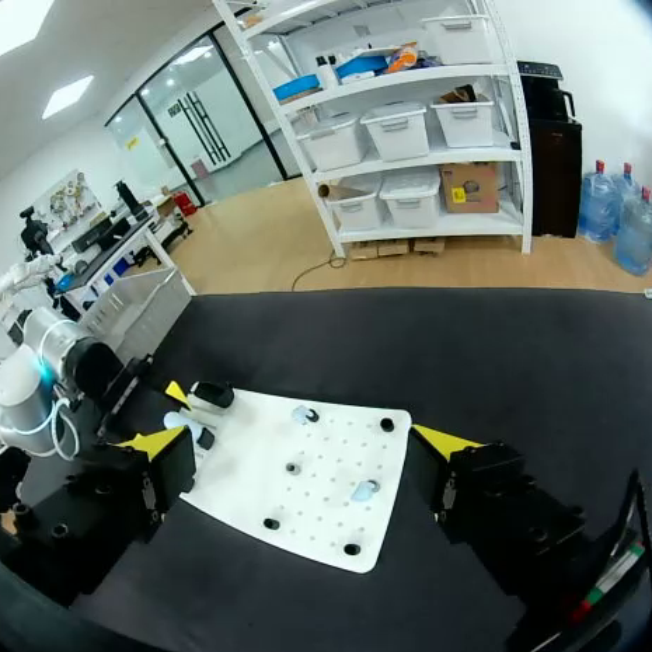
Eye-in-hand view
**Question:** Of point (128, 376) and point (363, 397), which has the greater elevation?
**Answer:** point (128, 376)

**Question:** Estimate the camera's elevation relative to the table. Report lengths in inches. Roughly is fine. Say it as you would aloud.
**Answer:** eleven inches

